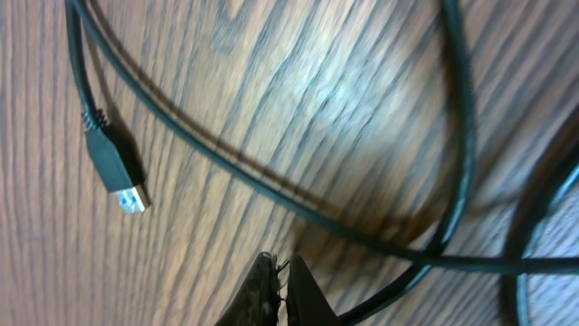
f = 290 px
What is the range offset of the point at 151,264 behind the point at 175,50?
1: 3.6 cm
2: 2.1 cm
3: 6.0 cm
1
